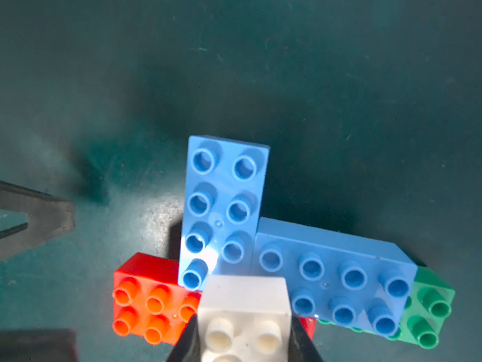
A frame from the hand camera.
> hey, quick one: which side does the blue brick seen at [350, 276] need to scoot toward to be centred horizontally in the picture?
left
> To reach the white square brick seen at [244, 309], which way would the blue brick seen at [350, 276] need to slide across the image, right or left?
left
> Which horizontal direction must the green building block seen at [428, 309] itself travel to be centred in the picture?
left
